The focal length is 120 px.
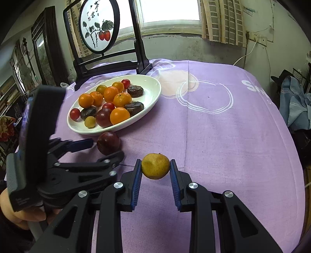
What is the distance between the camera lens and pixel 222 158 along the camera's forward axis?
163mm

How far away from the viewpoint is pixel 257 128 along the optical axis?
182 millimetres

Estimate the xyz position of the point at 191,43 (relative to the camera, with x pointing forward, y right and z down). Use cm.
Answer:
(74.4, 28.4, -71.9)

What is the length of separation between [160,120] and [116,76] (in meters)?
0.342

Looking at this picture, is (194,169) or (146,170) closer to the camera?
(146,170)

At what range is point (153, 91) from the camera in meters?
0.295

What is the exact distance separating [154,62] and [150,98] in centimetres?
29.7

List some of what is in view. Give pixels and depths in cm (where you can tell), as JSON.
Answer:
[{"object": "purple cloth", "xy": [223, 126], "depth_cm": 20.0}, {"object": "small yellow fruit", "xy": [155, 165], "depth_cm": 10.5}, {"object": "plate", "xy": [149, 87], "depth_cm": 31.1}, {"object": "round painted screen", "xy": [98, 27]}]

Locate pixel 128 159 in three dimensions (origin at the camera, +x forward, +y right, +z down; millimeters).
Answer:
(191, -46, 44)

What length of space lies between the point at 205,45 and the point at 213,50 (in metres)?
0.079

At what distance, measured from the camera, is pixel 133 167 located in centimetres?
18.1

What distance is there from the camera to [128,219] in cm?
12.5

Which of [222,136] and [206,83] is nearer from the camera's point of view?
[222,136]

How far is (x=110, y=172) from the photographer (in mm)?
114

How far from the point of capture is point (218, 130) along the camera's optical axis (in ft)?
0.647

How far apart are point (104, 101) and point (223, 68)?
44.9 centimetres

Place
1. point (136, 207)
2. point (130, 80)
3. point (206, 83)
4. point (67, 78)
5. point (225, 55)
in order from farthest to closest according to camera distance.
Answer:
point (67, 78)
point (225, 55)
point (130, 80)
point (206, 83)
point (136, 207)

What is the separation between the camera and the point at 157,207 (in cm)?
13.5
